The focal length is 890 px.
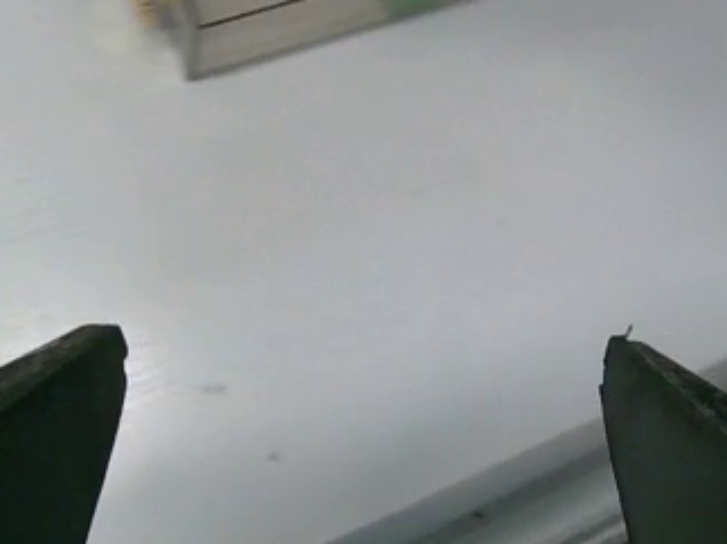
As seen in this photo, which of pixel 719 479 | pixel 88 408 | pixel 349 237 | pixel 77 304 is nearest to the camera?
pixel 719 479

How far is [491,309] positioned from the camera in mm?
438

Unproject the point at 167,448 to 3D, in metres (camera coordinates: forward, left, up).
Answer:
(0.392, 0.086, -0.077)

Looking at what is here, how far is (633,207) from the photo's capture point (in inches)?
18.38

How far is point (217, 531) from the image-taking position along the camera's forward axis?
15.39 inches

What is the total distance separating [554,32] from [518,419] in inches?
8.22

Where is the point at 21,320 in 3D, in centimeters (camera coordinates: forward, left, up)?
(38.7, 14.8, -2.1)

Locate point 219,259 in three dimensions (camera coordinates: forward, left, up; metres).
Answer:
(0.412, 0.066, 0.006)

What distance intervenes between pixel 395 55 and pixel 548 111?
0.286 ft

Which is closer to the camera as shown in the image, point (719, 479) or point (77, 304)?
point (719, 479)

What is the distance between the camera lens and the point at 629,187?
46.8 cm

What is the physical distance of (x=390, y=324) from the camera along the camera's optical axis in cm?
42.5

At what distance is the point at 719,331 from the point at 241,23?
0.959 ft

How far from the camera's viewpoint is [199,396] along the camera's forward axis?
399 mm

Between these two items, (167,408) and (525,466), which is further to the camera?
(525,466)

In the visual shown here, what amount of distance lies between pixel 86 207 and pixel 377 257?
0.136 meters

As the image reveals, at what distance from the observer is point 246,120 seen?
42.7 centimetres

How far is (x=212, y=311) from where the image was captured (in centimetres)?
40.7

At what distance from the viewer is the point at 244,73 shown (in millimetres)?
431

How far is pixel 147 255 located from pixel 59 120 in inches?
2.91

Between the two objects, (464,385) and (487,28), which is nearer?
(464,385)

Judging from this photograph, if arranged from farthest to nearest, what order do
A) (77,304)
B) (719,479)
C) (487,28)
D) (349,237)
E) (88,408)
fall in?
(487,28) > (349,237) > (77,304) > (88,408) > (719,479)

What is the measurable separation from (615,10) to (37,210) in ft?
1.059
